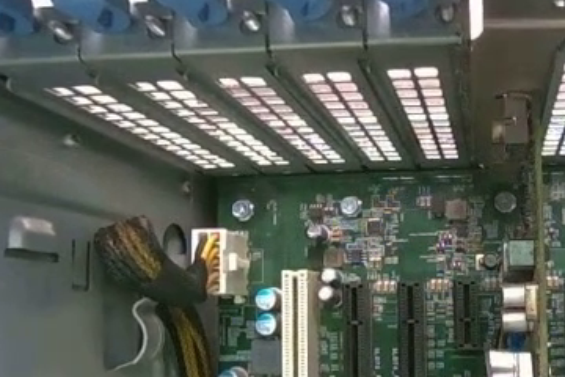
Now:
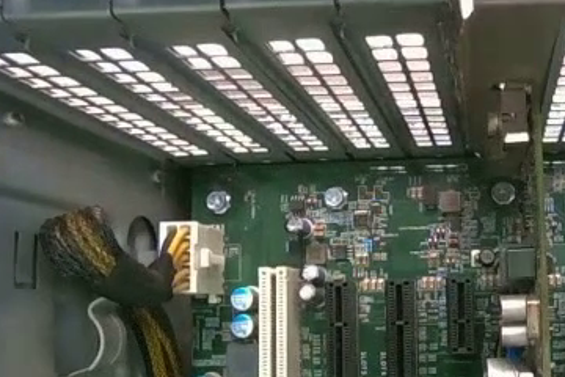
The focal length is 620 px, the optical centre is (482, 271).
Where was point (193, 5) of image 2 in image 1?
[242, 47]
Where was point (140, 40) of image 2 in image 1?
[193, 74]
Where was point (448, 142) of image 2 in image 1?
[454, 155]
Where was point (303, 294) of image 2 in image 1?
[322, 295]
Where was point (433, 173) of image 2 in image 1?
[441, 183]
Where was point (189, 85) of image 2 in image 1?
[227, 109]
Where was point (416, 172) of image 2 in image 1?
[425, 182]
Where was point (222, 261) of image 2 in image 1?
[247, 265]
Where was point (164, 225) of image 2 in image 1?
[195, 232]
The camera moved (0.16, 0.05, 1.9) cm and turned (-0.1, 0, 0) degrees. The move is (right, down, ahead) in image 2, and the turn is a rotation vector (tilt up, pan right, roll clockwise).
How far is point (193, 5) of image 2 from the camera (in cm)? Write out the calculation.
Match in image 1: (242, 47)
Lens distortion: small
Corrected for the turn = (242, 47) rotated by (0.1, 0, 0) degrees = (242, 46)
Disparity in x = 242 - 193 = 49 px
Pixels from centre = 242 - 482 = -240 px
Depth = (focal length · move right - pixels from centre · move ahead) / disparity = (620 · 0.16 - (-240) · 1.9) / 49 = (99.2 - (-456)) / 49 = 555.2 / 49 = 11.3 cm
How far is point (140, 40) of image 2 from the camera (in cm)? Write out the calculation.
Match in image 1: (193, 74)
Lens distortion: small
Corrected for the turn = (193, 74) rotated by (0.1, 0, 0) degrees = (193, 73)
Disparity in x = 193 - 140 = 53 px
Pixels from centre = 193 - 482 = -289 px
Depth = (focal length · move right - pixels from centre · move ahead) / disparity = (620 · 0.16 - (-289) · 1.9) / 53 = (99.2 - (-549.1)) / 53 = 648.3 / 53 = 12.2 cm
